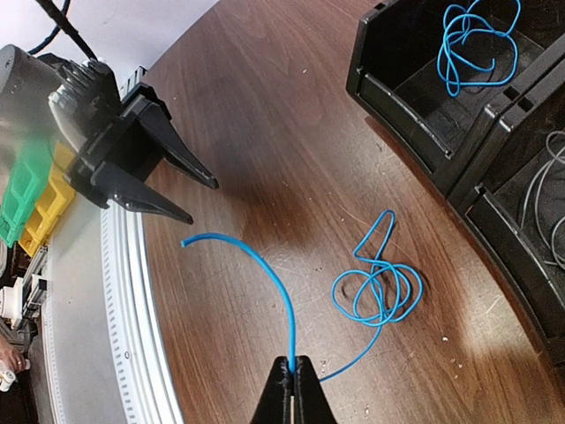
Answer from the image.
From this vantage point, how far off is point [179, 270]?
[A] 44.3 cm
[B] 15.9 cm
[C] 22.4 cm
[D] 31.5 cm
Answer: D
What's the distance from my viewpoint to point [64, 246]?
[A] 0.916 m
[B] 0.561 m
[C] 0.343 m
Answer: B
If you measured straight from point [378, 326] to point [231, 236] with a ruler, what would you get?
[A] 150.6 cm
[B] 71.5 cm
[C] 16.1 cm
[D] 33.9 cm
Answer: C
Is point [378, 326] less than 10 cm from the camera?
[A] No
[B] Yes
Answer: A
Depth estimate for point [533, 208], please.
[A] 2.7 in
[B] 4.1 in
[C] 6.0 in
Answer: C
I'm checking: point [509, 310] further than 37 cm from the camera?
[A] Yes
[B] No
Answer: B
